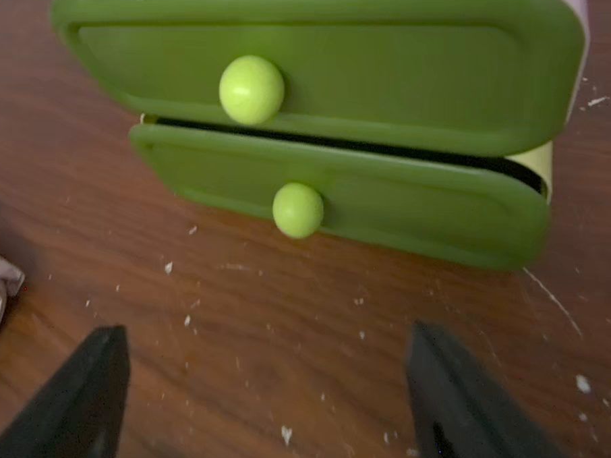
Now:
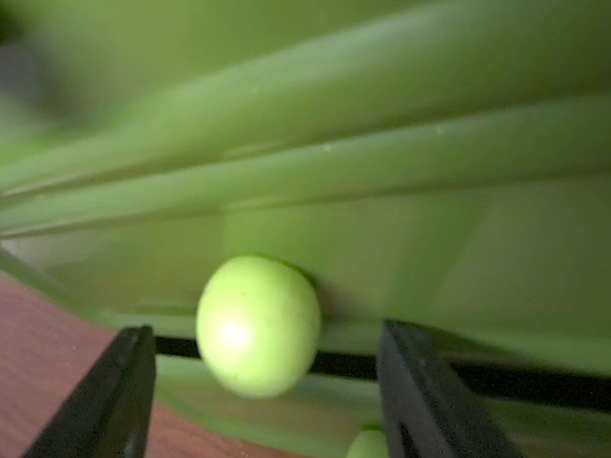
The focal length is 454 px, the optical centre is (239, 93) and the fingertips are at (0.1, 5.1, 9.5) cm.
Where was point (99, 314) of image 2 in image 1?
[127, 98]
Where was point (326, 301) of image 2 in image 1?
[286, 91]
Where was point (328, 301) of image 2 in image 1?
[289, 91]
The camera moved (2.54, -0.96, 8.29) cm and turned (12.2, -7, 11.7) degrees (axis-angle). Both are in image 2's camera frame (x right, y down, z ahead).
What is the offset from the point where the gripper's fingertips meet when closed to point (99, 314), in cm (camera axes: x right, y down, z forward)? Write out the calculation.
In image 1: (127, 98)
Lens distortion: small, but non-square pixels can throw off triangulation
Depth ≈ 13.6 cm
Right of the camera ≈ -4.2 cm
Down from the camera ≈ 6.2 cm
Offset = (right, down, depth) - fingertips = (-4.2, 6.2, 13.6) - (0.1, 5.1, 9.5) = (-4.3, 1.1, 4.1) cm
Is that point where the fingertips would close? no
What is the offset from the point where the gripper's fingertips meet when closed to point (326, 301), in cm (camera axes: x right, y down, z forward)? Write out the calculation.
In image 1: (286, 91)
Lens distortion: small, but non-square pixels can throw off triangulation
Depth ≈ 8.9 cm
Right of the camera ≈ 1.7 cm
Down from the camera ≈ 3.8 cm
Offset = (right, down, depth) - fingertips = (1.7, 3.8, 8.9) - (0.1, 5.1, 9.5) = (1.6, -1.3, -0.6) cm
Is that point where the fingertips would close? maybe
